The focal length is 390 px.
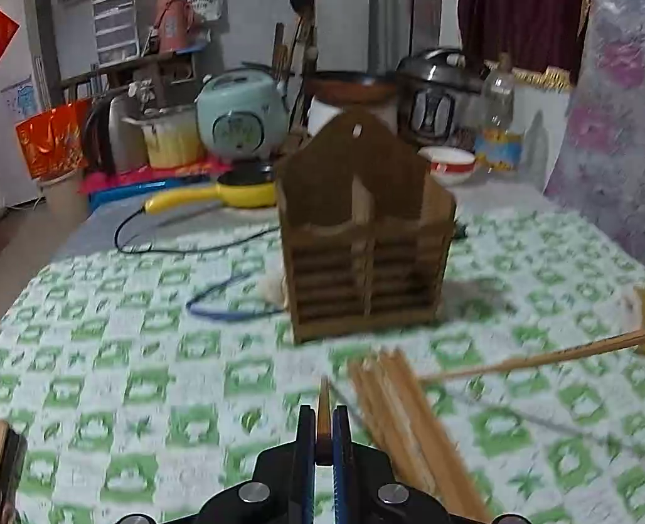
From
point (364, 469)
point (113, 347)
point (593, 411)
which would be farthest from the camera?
point (113, 347)

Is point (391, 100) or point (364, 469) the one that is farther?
point (391, 100)

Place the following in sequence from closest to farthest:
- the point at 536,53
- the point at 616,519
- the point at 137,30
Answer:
the point at 616,519, the point at 536,53, the point at 137,30

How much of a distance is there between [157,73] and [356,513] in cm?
216.7

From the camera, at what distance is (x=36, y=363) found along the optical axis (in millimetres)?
325

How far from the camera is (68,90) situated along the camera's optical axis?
5.801ft

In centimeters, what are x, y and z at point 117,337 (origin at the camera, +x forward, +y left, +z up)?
(36.1, 21.7, -7.3)

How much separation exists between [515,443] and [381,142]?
274 millimetres

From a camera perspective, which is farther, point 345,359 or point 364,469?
point 345,359

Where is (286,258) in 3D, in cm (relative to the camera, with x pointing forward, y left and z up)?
(30.6, 2.8, 0.3)

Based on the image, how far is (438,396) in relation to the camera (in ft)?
0.95

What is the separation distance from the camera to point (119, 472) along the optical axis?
225 mm

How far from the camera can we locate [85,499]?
0.659ft

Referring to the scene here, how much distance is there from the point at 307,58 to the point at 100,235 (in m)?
1.89

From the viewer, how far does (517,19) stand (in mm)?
766

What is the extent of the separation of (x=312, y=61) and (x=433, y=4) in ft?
2.87

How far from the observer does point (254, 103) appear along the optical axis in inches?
31.93

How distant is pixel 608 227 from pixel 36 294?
1.02m

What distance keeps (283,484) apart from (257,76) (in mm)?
936

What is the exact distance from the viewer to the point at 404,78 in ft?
2.97

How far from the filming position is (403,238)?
1.032ft

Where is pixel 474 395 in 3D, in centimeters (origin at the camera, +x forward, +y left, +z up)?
(28.9, -12.7, -10.8)

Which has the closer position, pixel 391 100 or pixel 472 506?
pixel 472 506
